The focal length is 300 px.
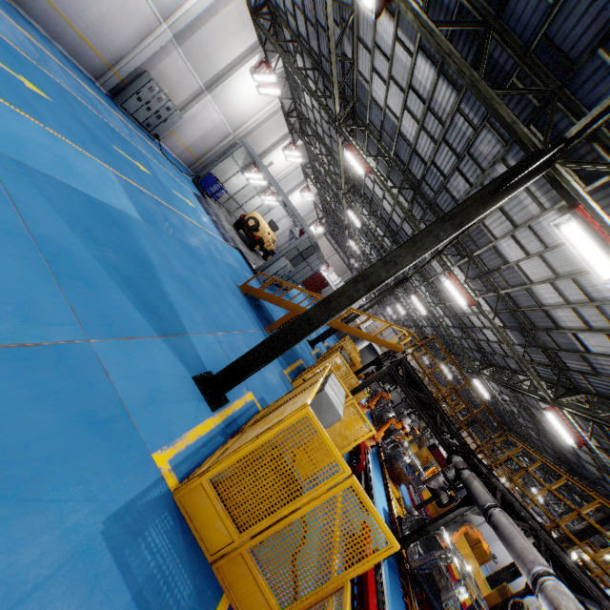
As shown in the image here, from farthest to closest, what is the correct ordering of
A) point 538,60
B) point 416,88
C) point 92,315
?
point 416,88
point 538,60
point 92,315

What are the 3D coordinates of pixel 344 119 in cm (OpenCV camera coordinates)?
(186, -869, 1430)

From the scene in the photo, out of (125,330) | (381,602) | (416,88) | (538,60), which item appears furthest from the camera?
(416,88)

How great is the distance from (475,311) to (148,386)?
55.0ft

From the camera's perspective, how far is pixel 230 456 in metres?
4.08

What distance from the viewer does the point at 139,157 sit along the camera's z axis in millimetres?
12875

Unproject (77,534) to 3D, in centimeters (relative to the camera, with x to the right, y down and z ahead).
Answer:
(-219, 221, 294)

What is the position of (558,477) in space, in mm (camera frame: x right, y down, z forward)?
(15453, 10506, 18625)

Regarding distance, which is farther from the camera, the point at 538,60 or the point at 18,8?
the point at 18,8

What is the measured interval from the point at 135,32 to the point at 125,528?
1825cm

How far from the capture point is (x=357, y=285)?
603cm

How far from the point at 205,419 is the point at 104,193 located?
6.46m

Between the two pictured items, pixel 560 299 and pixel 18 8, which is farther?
pixel 18 8

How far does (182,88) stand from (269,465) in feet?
64.5

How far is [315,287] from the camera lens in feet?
173

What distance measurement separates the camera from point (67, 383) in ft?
12.5

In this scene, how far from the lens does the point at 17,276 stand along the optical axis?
13.5 ft

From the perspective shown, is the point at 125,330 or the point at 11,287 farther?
the point at 125,330

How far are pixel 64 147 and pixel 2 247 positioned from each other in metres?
4.94

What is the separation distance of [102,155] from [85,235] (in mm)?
5010

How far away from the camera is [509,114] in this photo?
5.96 metres

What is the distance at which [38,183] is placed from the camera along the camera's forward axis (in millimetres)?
5773

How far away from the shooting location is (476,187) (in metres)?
9.96
